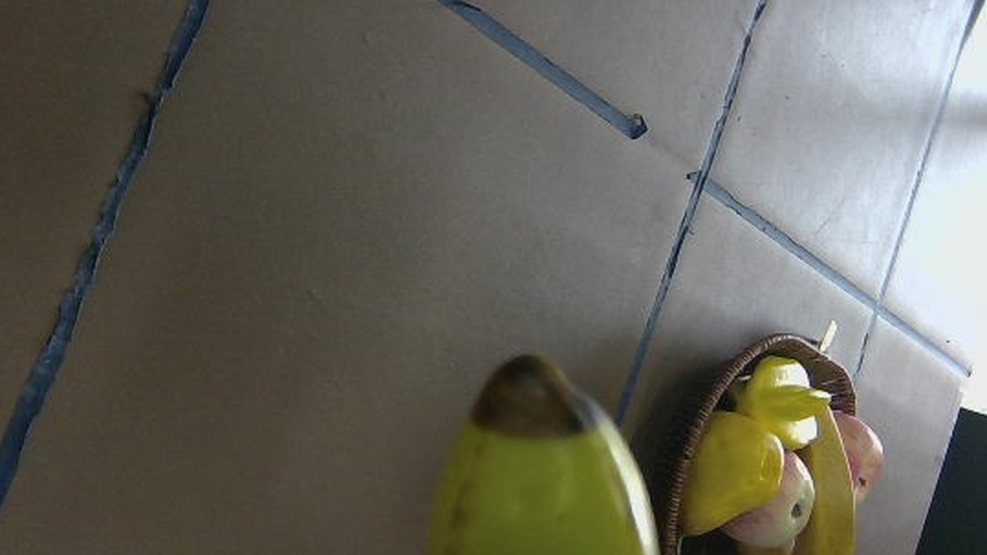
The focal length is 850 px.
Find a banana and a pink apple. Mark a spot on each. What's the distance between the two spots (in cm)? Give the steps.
Banana: at (542, 532), depth: about 11.4 cm
Pink apple: at (775, 522), depth: about 63.1 cm
Gap across the image: about 29.1 cm
Depth gap = 63.1 - 11.4 = 51.7 cm
Straight-line distance = sqrt(gap across the image^2 + depth gap^2) = sqrt(29.1^2 + 51.7^2) = 59.3 cm
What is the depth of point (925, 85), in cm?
88.3
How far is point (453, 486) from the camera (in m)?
0.13
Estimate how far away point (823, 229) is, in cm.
77.6
